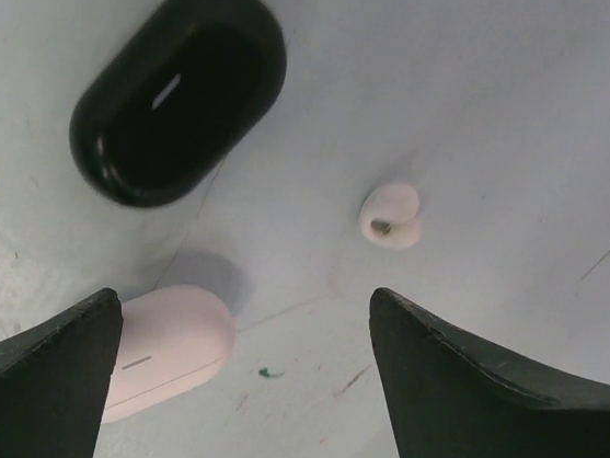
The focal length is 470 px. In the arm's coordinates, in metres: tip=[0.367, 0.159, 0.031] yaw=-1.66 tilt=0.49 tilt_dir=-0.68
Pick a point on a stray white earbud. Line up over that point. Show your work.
Stray white earbud: at (390, 226)
Spot straight below the gripper: (222, 258)
Error right in the image ≈ 0.066 m
Error up in the image ≈ 0.005 m
Image right, in the arm's axes = (cos(yaw), sin(yaw)) = (cos(-1.66), sin(-1.66)) = (-0.089, -0.996)
Image up, in the arm's axes = (-sin(yaw), cos(yaw)) = (0.996, -0.089)
Move = error right * image right + error up * image up = 0.066 * (-0.089, -0.996) + 0.005 * (0.996, -0.089) = (-0.001, -0.066) m
New position = tip + move = (0.367, 0.159) + (-0.001, -0.066) = (0.366, 0.093) m
Distance to move = sqrt((-0.001)^2 + (-0.066)^2) = 0.066 m
Already lined up (within 0.02 m)? 0.066 >= 0.02, so no
